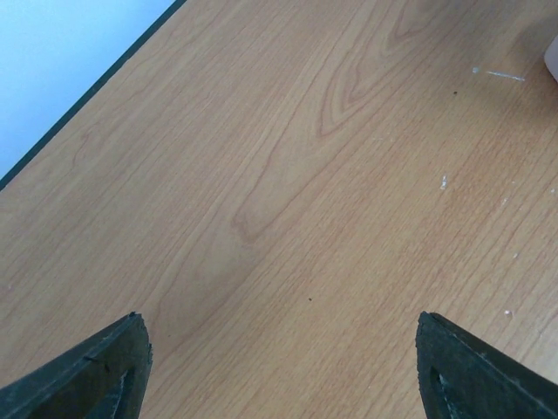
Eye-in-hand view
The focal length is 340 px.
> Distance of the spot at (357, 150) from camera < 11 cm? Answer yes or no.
no
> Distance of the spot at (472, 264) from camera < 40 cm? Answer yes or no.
yes
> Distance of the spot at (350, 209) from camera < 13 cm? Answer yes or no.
no
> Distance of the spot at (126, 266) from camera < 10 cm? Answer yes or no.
no
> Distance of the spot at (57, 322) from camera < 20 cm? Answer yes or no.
no
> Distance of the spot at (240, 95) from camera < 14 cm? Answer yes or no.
no
